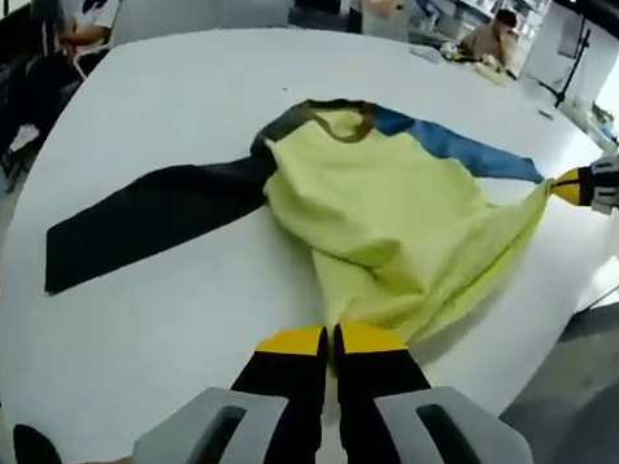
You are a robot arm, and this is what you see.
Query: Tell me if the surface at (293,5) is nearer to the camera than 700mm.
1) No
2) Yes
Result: 1
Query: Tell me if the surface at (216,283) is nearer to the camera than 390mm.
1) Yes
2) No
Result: 1
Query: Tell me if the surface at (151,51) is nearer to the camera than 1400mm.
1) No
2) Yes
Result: 2
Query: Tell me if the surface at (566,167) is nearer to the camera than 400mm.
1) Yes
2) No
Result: 2
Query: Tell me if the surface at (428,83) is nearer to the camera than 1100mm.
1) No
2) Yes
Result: 2
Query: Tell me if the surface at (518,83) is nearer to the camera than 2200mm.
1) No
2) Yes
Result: 2
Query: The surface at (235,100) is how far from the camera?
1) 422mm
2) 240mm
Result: 1
